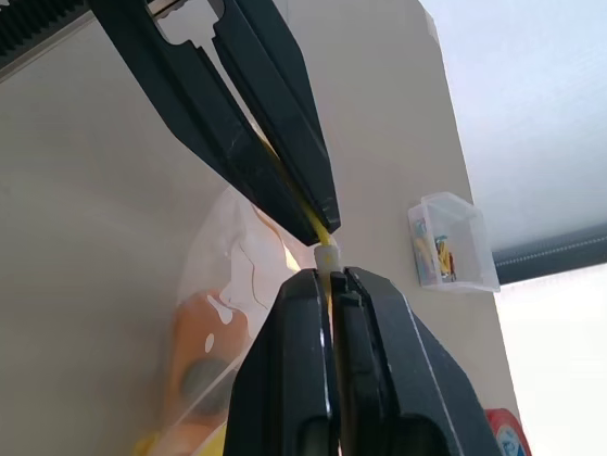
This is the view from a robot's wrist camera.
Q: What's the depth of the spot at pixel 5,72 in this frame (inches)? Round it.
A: About 5 in.
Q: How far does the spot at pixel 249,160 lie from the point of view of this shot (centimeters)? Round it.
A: About 10 cm.
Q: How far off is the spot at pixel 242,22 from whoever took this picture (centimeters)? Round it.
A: About 10 cm.
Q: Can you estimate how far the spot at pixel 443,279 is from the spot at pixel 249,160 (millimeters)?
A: About 427 mm.
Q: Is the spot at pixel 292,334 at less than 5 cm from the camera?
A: No.
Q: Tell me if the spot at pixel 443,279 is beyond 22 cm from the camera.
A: Yes.
